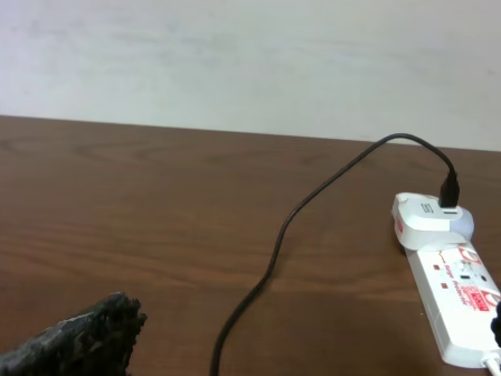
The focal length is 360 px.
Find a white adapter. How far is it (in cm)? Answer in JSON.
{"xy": [460, 293], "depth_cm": 28.9}
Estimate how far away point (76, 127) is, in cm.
58.6
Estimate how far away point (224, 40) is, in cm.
54.4
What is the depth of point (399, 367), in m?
0.26
